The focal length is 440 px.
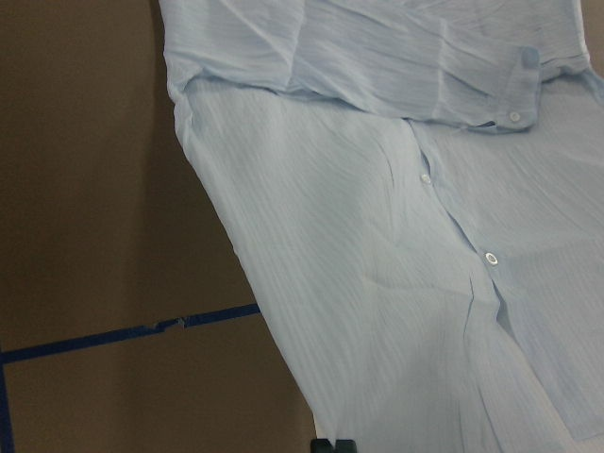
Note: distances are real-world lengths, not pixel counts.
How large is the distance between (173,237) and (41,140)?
5.38 inches

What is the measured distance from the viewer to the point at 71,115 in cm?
38.4

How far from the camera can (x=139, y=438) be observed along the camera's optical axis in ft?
1.223

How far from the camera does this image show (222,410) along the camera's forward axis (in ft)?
1.297

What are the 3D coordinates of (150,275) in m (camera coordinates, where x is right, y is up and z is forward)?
(-0.135, -0.041, 0.390)

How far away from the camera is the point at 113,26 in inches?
15.56

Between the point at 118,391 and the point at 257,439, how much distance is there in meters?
0.130

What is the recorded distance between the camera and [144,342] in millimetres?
380

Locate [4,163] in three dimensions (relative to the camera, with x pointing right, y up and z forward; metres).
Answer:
(-0.245, 0.054, 0.358)

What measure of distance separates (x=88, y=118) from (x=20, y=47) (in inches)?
3.21

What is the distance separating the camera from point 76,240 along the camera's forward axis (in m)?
0.377

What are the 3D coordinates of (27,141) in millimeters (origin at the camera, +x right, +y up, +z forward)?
(-232, 74, 370)

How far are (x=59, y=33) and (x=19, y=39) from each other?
1.30 inches

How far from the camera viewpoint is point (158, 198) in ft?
1.290

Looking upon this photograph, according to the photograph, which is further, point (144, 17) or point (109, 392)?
point (144, 17)

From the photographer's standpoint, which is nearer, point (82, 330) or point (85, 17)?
point (82, 330)

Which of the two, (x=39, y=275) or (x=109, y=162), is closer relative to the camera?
(x=39, y=275)

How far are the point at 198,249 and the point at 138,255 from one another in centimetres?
5.3

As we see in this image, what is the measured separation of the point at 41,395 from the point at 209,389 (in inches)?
5.29

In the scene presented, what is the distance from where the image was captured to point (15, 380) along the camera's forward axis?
349mm

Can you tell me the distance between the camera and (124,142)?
1.280ft
